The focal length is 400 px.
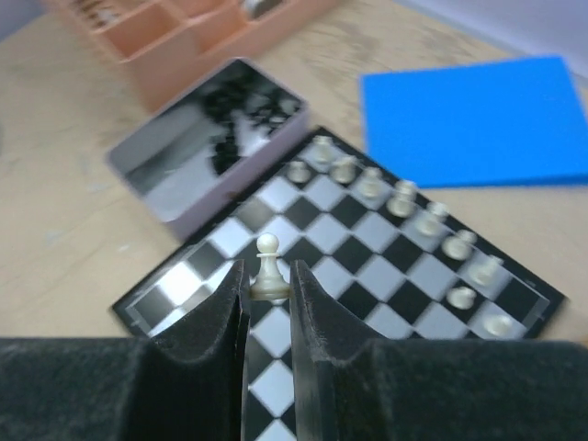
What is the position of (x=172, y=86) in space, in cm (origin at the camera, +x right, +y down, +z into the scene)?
(-14.0, -15.4, 45.4)

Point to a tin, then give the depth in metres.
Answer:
[153,166], 0.438 metres

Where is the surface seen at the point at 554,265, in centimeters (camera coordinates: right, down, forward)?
(23.5, 4.1, 36.9)

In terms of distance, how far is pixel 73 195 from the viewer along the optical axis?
0.430 m

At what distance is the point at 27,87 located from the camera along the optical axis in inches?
20.19

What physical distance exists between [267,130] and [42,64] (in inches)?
13.61

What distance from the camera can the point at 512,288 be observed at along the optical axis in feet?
1.130

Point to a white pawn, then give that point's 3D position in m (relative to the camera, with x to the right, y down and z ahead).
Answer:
[269, 268], at (-0.009, 0.017, 0.143)

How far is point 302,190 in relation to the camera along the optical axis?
39.8 centimetres

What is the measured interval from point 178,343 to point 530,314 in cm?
34.3

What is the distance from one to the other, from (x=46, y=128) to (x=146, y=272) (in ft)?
0.819

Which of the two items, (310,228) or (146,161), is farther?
(146,161)

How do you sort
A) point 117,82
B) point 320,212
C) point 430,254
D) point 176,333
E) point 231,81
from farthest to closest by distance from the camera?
point 117,82
point 231,81
point 320,212
point 430,254
point 176,333

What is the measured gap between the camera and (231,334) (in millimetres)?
79

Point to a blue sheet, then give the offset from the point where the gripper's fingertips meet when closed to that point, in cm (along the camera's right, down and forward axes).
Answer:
[480, 118], offset (20.8, -12.6, 28.8)

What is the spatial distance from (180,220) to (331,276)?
14.6 centimetres

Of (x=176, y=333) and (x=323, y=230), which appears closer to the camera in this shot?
(x=176, y=333)

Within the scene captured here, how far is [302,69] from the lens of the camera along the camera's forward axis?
19.65 inches

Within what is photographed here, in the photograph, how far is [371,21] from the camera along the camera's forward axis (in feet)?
1.746

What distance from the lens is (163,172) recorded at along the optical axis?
43.4cm
